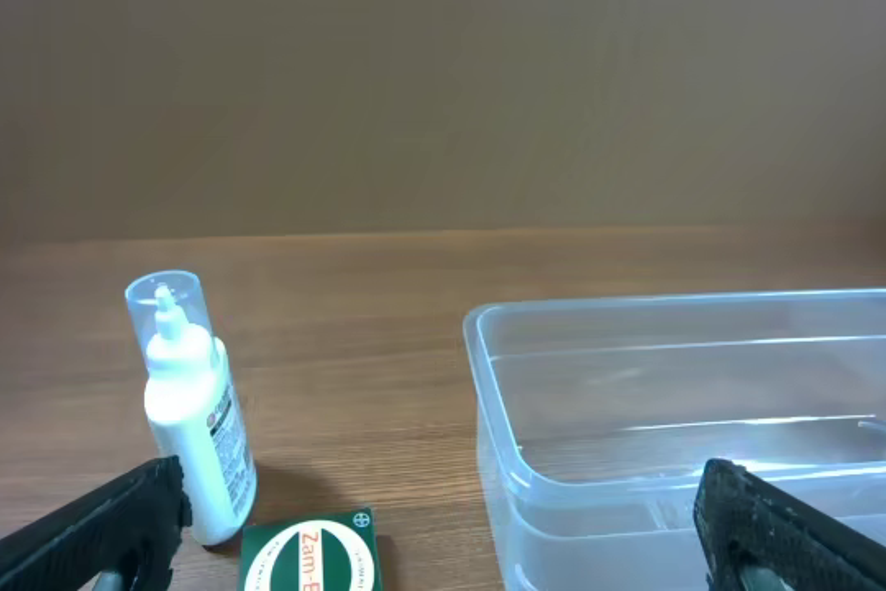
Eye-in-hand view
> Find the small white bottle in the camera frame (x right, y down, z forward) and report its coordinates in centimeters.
(-11.0, 4.2, 22.9)
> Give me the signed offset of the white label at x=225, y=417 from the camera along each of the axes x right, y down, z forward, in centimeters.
(-10.3, 5.7, 24.9)
